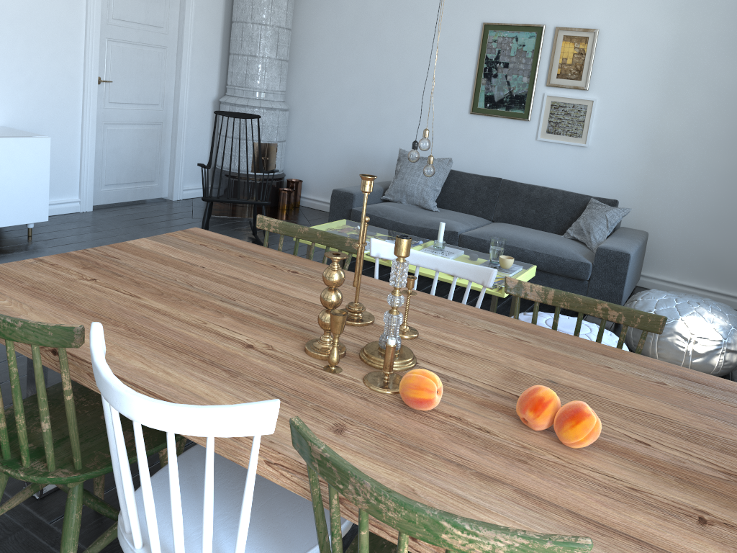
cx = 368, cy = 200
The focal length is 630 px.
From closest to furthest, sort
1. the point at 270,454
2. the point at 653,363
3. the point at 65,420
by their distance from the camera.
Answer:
the point at 270,454, the point at 65,420, the point at 653,363

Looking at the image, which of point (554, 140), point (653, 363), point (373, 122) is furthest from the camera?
point (373, 122)

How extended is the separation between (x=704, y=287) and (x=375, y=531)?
4771mm

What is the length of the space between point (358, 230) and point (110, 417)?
35.5 ft

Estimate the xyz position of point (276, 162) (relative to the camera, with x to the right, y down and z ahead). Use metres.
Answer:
(-1.02, -0.43, 7.00)

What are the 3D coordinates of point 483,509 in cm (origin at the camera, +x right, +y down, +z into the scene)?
(18, 49, 101)

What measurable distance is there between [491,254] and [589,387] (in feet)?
7.58

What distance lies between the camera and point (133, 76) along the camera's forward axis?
226 inches

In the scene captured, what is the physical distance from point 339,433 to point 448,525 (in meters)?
0.38

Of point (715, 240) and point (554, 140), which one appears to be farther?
point (554, 140)

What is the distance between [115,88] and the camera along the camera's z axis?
5602 millimetres

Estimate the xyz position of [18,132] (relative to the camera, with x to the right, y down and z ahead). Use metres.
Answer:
(-4.74, -0.93, 8.58)

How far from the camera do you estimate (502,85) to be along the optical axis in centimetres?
565

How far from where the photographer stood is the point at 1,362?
2.74m

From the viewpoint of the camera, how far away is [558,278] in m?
4.42

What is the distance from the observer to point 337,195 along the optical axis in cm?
526

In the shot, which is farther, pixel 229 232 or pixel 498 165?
pixel 498 165

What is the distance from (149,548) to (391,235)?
1142 centimetres

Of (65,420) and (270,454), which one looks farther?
(65,420)

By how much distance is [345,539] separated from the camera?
1924mm

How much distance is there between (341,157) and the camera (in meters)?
6.57

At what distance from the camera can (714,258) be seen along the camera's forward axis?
4.95 metres

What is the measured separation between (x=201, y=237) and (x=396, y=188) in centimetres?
320
